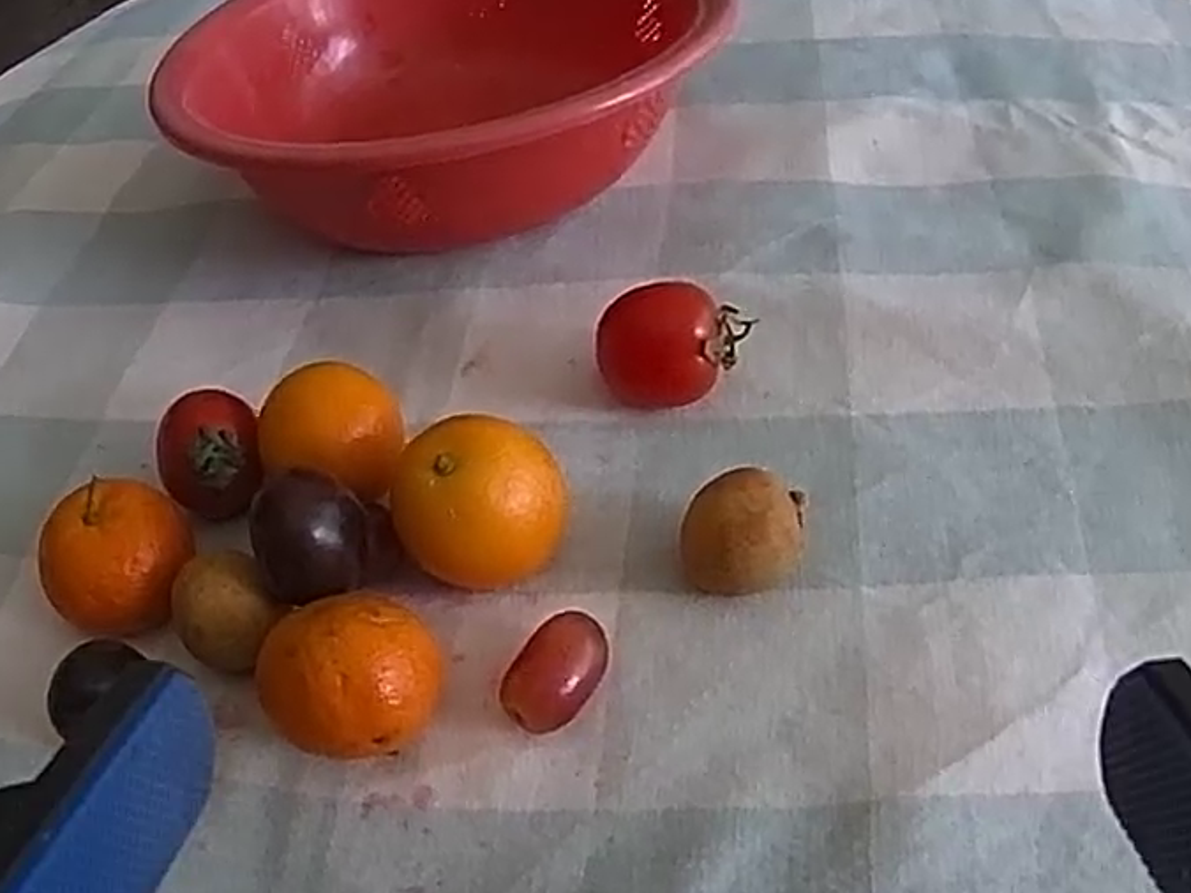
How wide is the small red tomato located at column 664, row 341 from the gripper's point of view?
33 mm

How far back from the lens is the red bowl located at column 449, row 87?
414 mm

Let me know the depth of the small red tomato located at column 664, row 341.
264 mm

